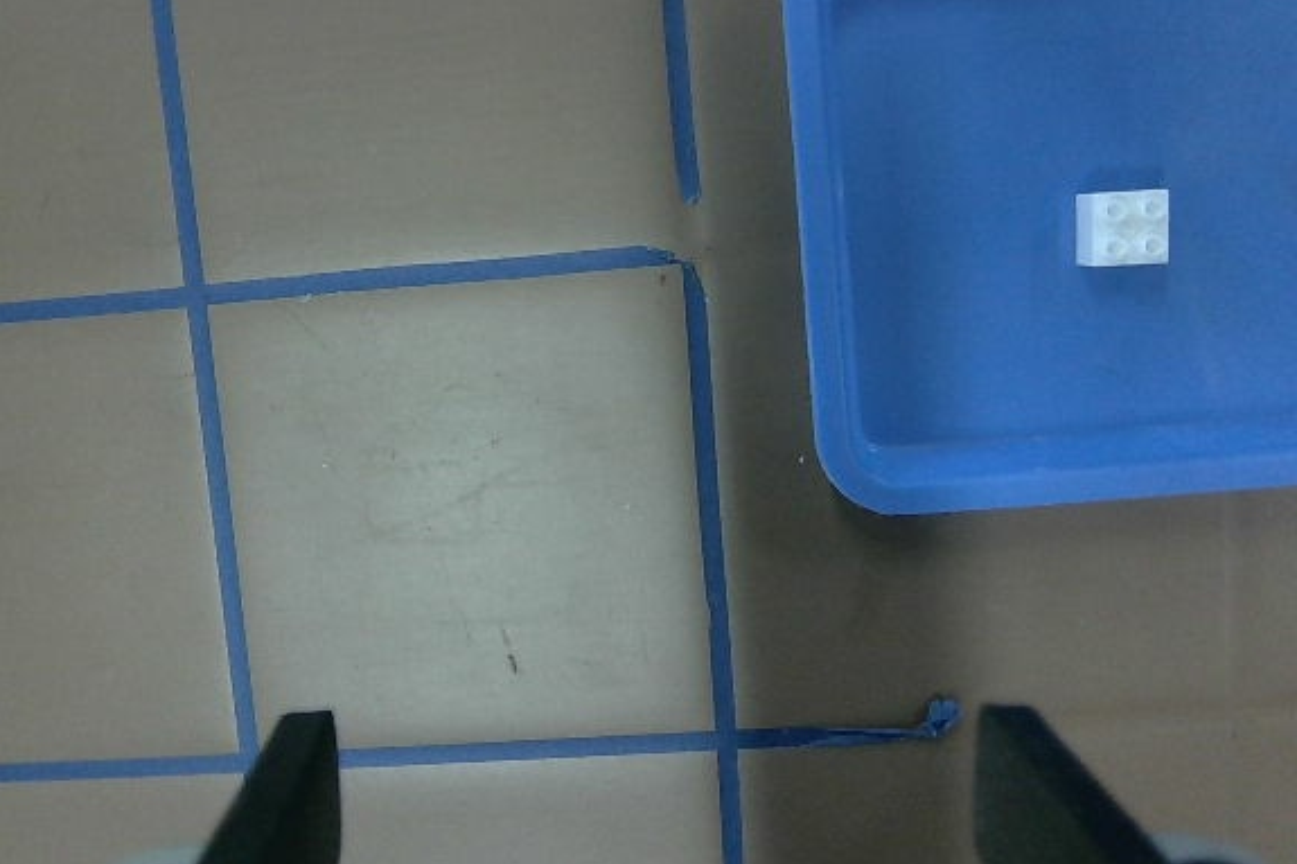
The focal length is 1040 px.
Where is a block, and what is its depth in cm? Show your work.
Position in the image: (1119, 222)
Opposite edges: (1122, 192), (1122, 265)
Size in the image = 265 − 192 = 73 px
Physical size ≈ 3.2 cm
Depth = focal length × physical size ÷ size in the image = 1040 × 3.2 ÷ 73 = 45.6 cm
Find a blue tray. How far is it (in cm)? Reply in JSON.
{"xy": [1009, 48], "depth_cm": 47.3}
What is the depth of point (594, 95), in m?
0.490
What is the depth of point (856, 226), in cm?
48.7
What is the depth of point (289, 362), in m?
0.513
